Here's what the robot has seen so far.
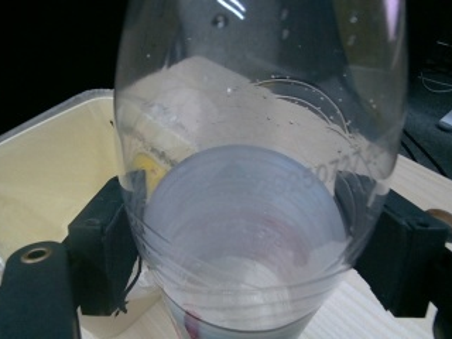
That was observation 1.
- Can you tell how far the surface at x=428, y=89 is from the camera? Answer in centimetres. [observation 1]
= 168.7
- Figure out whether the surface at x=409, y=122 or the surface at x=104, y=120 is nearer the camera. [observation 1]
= surface at x=104, y=120
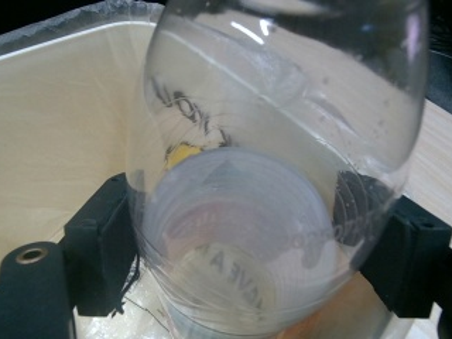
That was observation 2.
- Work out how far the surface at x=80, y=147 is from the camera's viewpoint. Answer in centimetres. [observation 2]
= 17.3
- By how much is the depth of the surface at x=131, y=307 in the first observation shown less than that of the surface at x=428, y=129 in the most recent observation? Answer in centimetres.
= 6.4
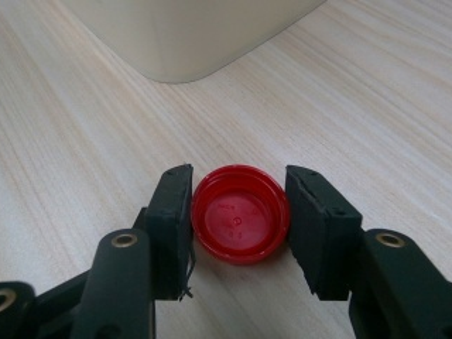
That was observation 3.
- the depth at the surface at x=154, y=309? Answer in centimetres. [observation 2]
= 19.6
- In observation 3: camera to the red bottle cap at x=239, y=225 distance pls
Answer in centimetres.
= 9.0
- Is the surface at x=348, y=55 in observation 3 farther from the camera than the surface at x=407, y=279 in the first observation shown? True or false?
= true
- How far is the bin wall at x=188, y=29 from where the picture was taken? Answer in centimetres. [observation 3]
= 12.0
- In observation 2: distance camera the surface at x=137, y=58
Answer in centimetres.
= 15.6
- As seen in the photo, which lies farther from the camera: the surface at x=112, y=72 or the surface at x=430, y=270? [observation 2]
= surface at x=112, y=72
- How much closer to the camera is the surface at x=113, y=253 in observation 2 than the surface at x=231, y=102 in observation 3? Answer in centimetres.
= 6.7
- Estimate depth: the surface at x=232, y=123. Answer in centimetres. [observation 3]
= 13.3
